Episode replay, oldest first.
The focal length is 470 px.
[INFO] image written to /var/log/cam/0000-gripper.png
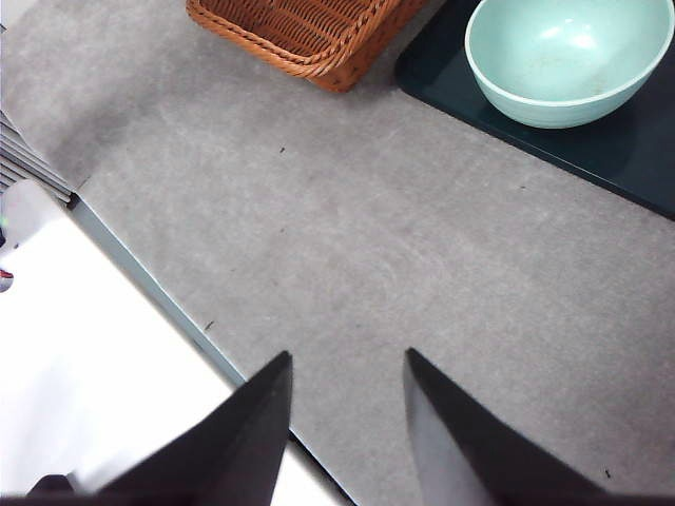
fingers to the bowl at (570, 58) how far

31.9 cm

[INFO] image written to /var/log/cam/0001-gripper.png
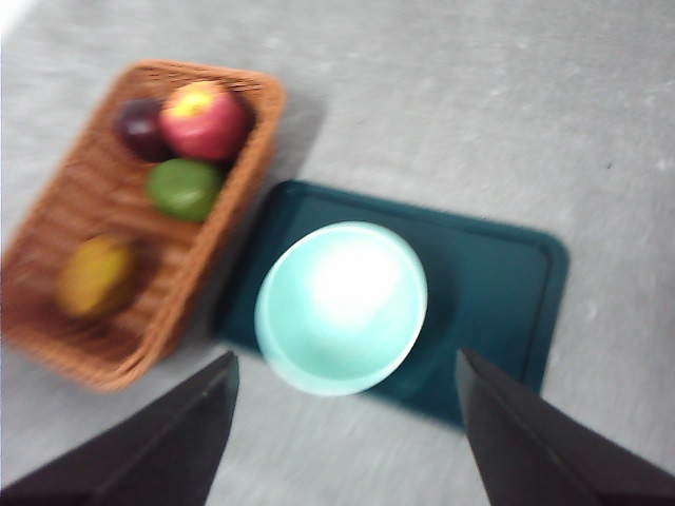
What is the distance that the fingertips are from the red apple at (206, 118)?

34.6 cm

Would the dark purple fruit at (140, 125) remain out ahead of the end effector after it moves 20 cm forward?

Yes

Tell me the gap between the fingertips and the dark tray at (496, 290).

27.3 cm

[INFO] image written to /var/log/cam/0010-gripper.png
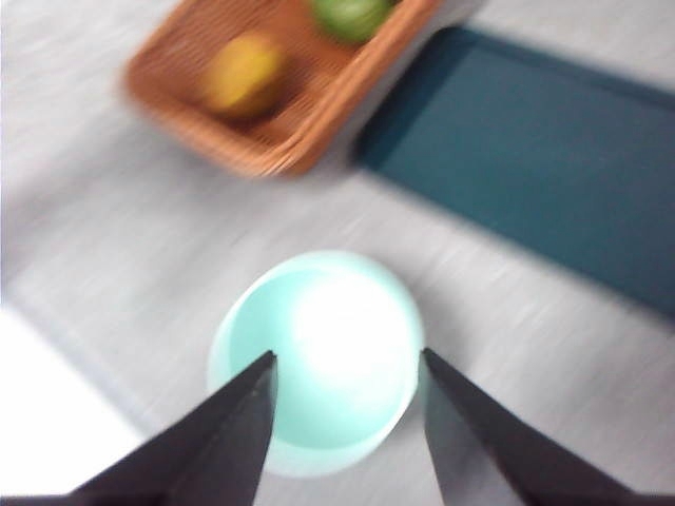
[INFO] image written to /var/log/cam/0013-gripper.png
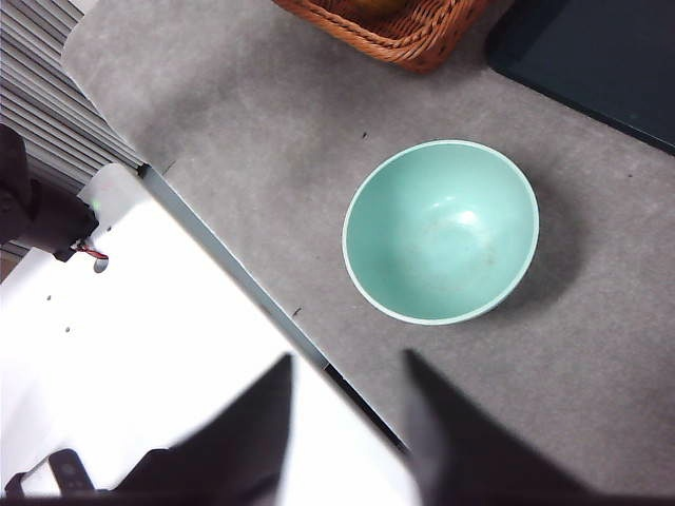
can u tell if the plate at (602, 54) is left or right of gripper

Right

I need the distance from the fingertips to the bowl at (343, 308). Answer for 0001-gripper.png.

26.5 cm

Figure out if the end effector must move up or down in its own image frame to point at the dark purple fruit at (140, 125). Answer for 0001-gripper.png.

Up

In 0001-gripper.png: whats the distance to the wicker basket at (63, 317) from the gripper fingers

40.8 cm

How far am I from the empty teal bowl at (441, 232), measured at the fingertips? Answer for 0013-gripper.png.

23.3 cm

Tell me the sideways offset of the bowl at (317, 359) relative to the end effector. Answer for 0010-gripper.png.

2.0 cm left

